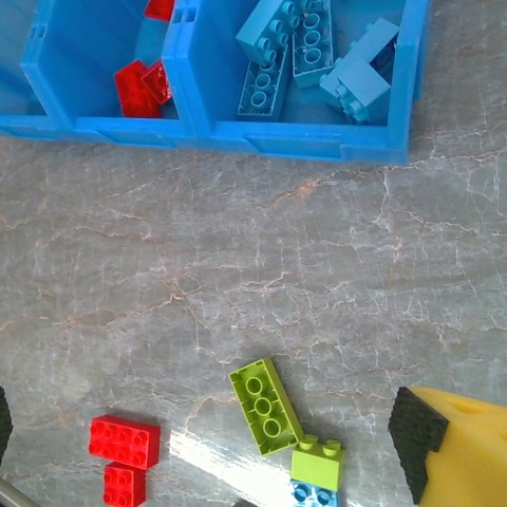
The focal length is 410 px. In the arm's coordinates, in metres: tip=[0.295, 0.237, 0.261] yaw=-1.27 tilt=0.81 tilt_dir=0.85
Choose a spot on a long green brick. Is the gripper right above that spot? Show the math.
Long green brick: at (264, 407)
Spot straight below the gripper: (356, 358)
Error right in the picture ≈ -0.067 m
Error up in the picture ≈ -0.036 m
Picture right, in the arm's axes = (cos(yaw), sin(yaw)) = (cos(-1.27), sin(-1.27)) = (0.296, -0.955)
Picture up, in the arm's axes = (-sin(yaw), cos(yaw)) = (0.955, 0.296)
Move = error right × picture right + error up × picture up = -0.067 × (0.296, -0.955) + (-0.036) × (0.955, 0.296) = (-0.054, 0.053) m
Goal = tip + move = (0.295, 0.237) + (-0.054, 0.053) = (0.241, 0.290) m
Length of the move = √((-0.054)² + 0.053²) = 0.076 m
Lined up (within 0.02 m)? 0.076 ≥ 0.02, so no
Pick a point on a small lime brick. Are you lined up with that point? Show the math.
Small lime brick: at (316, 459)
Spot straight below the gripper: (356, 358)
Error right in the picture ≈ -0.026 m
Error up in the picture ≈ -0.065 m
Picture right, in the arm's axes = (cos(yaw), sin(yaw)) = (cos(-1.27), sin(-1.27)) = (0.296, -0.955)
Picture up, in the arm's axes = (-sin(yaw), cos(yaw)) = (0.955, 0.296)
Move = error right × picture right + error up × picture up = -0.026 × (0.296, -0.955) + (-0.065) × (0.955, 0.296) = (-0.070, 0.006) m
Goal = tip + move = (0.295, 0.237) + (-0.070, 0.006) = (0.225, 0.243) m
Length of the move = √((-0.070)² + 0.006²) = 0.070 m
Lined up (within 0.02 m)? 0.070 ≥ 0.02, so no
